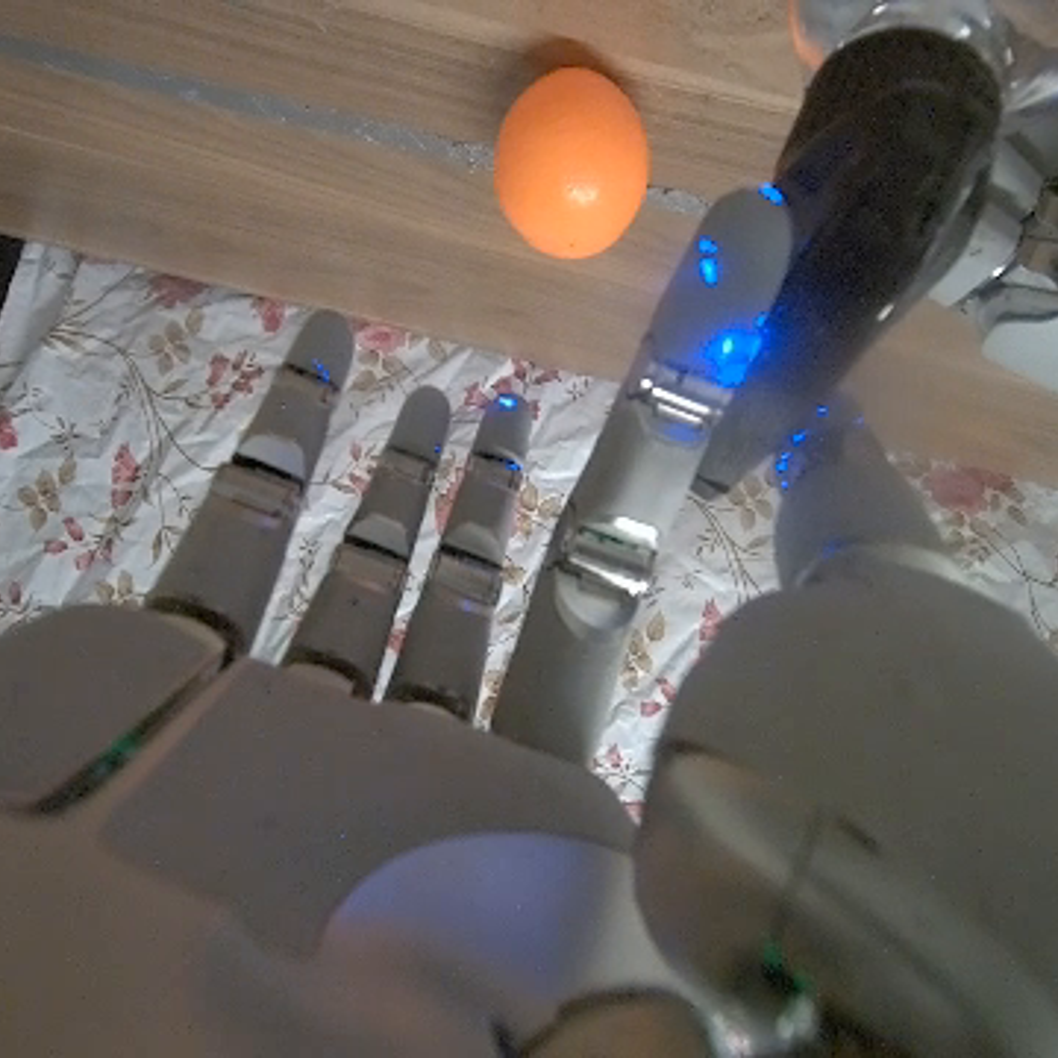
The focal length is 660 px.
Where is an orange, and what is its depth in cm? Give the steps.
Location: (574, 160)
Edge pixels: (495, 149), (648, 149)
Apparent size = 648 - 495 = 153 px
Physical size ≈ 6.9 cm
Depth = focal length × physical size / apparent size = 660 × 6.9 / 153 = 29.8 cm
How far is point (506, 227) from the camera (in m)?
0.437
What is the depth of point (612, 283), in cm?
47.0
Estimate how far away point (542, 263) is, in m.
0.468
